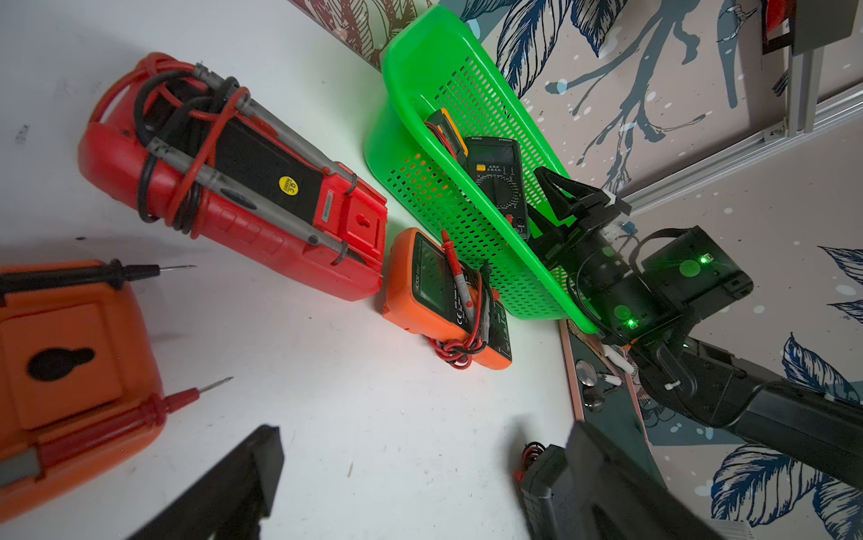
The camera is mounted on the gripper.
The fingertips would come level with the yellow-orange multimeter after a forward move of 5 inches.
